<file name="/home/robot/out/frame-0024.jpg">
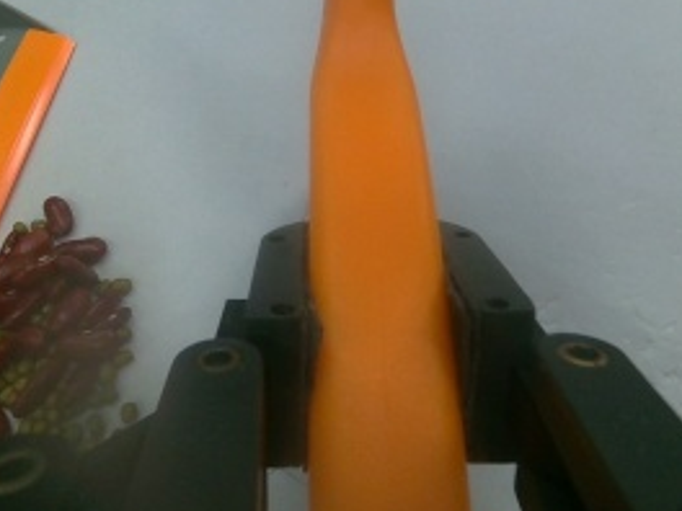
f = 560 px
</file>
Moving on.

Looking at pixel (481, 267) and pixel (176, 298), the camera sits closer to pixel (481, 267).
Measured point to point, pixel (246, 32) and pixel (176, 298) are 11 centimeters apart.
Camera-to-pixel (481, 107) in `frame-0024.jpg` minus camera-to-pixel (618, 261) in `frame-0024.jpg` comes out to 3 centimeters.
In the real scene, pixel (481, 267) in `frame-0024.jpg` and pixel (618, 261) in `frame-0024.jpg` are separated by 10 centimeters, point to point.
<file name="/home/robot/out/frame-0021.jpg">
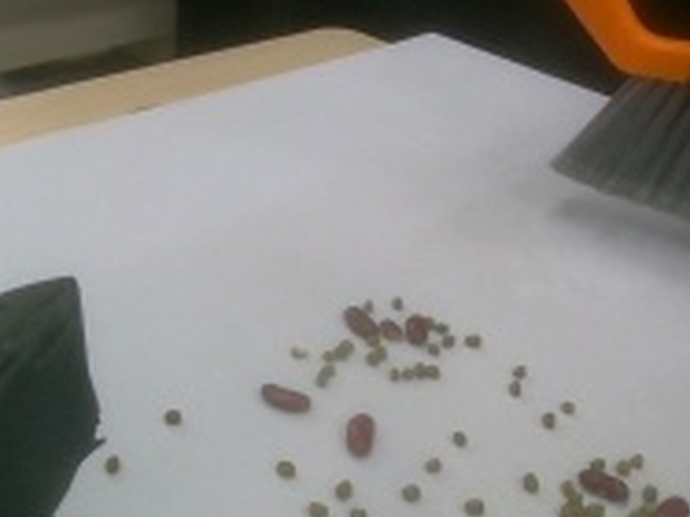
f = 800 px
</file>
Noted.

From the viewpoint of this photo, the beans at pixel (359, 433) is 26 centimeters away.
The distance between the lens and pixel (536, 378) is 30 centimeters.
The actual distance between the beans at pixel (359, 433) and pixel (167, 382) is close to 7 centimeters.
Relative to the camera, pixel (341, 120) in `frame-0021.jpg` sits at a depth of 48 centimeters.
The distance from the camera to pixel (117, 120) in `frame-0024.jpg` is 19 centimeters.
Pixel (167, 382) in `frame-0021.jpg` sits 28 centimeters from the camera.
